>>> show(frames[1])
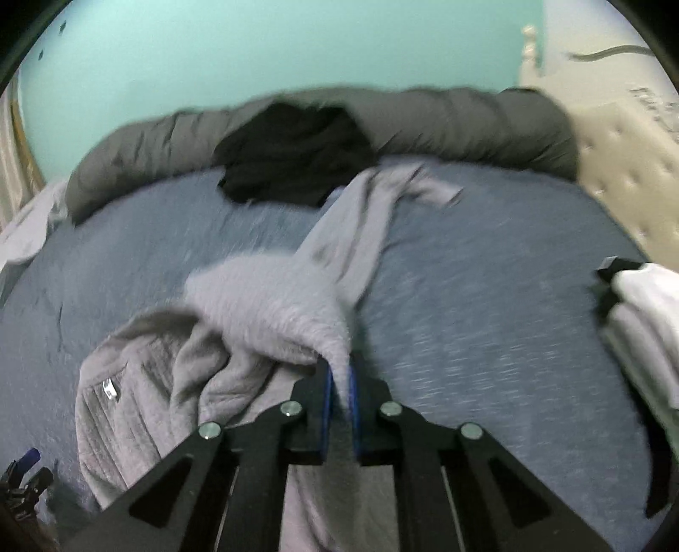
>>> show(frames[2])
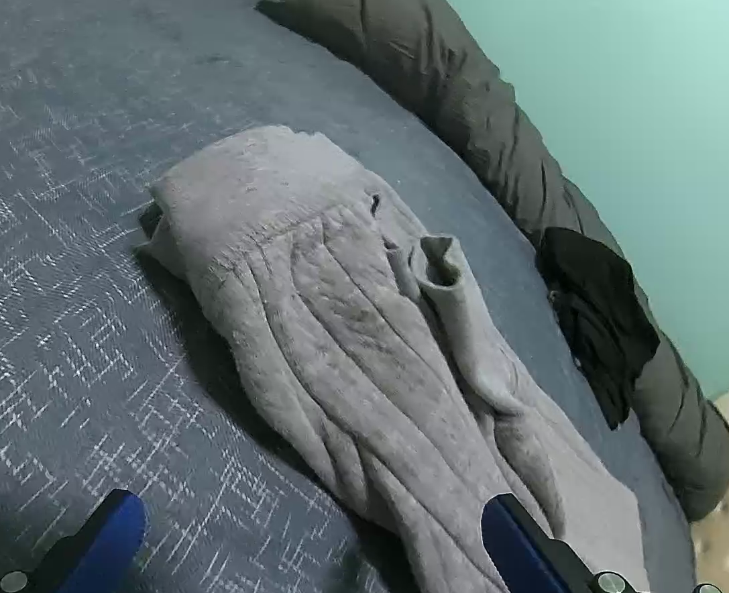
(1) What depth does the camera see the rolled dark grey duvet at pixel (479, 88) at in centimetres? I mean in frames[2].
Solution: 63.3
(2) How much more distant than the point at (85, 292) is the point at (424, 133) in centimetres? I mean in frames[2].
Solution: 51.1
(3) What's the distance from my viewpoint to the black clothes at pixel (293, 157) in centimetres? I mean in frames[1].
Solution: 46.5
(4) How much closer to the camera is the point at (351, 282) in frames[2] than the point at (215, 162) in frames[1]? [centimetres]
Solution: 44.0
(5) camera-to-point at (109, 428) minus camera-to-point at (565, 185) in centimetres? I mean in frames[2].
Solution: -70.3
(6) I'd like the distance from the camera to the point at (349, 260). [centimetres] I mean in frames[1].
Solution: 32.5
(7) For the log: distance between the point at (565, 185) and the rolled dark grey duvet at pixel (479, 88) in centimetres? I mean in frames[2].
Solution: 30.9
